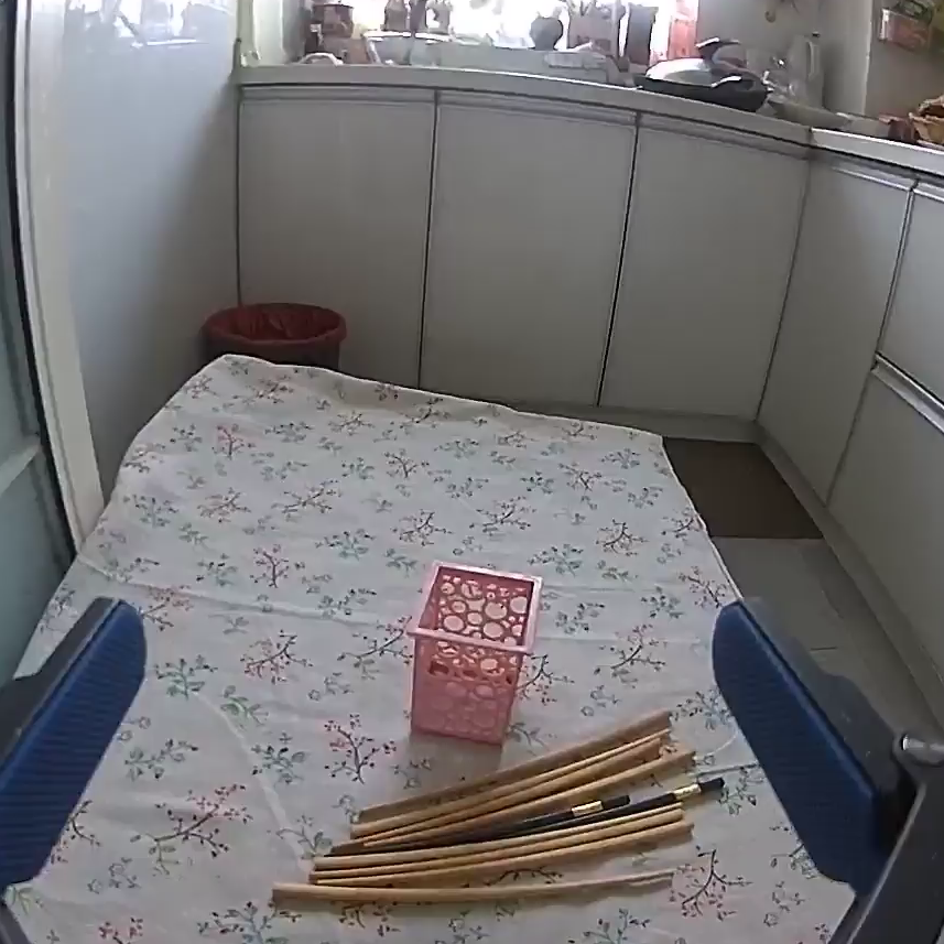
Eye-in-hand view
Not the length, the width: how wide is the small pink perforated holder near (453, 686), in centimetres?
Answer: Width-wise, the small pink perforated holder near (453, 686) comes in at 6.6 centimetres.
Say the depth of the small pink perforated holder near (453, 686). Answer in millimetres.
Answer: Measured from the camera, the small pink perforated holder near (453, 686) is 402 millimetres away.
